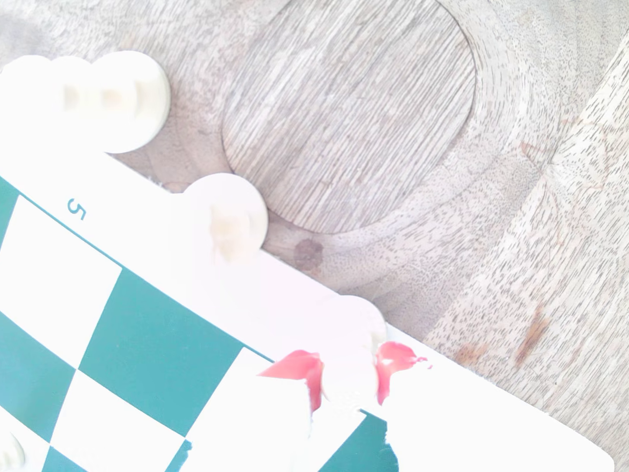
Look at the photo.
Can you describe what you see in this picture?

An overexposed view shows the corner of a green and white chessboard with pale chess pieces along its edge, resting on a wooden surface, with something red near the bottom.

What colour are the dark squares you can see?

Teal green

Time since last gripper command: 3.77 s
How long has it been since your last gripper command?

It has been 3.77 seconds since my last gripper command.

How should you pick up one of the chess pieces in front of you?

Pinch it gently around its body

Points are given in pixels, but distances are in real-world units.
Distance of the point at (x=621, y=88) relative to the point at (x=146, y=443)?

The distance is about 168 millimetres.

